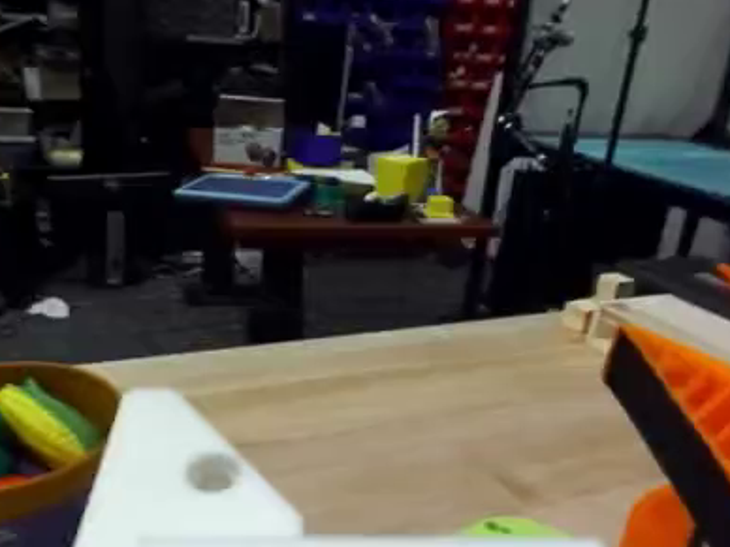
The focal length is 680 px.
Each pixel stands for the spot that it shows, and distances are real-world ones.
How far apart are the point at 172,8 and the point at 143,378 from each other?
336.1 centimetres

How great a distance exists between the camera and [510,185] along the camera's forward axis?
2.68m

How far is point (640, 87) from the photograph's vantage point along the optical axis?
10.110 feet

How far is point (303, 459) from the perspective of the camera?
0.53 meters

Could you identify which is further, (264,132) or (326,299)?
(326,299)

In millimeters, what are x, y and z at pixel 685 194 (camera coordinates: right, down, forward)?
(837, -206, 1901)

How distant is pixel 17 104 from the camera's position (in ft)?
11.52

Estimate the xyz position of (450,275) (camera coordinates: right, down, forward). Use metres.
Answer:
(0.457, 0.012, 3.778)

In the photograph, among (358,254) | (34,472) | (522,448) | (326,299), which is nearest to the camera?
(34,472)

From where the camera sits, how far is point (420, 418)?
2.011ft

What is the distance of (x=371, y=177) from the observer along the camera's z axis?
200.5 cm

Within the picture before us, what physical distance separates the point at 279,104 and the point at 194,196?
68.9cm

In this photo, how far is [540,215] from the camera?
7.913ft

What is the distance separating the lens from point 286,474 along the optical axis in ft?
1.68

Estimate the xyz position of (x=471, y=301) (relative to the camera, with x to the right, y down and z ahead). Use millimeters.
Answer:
(420, 114, 2792)

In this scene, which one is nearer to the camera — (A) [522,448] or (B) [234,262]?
(A) [522,448]

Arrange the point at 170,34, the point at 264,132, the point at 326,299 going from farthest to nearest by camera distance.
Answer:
the point at 170,34, the point at 326,299, the point at 264,132

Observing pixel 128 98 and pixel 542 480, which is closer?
pixel 542 480

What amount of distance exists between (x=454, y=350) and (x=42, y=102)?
342.0 cm

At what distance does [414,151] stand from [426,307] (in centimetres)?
142.7

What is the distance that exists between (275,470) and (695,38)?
311.9 cm

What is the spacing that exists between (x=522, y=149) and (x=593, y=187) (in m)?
0.58

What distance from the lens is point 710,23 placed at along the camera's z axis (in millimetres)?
3028
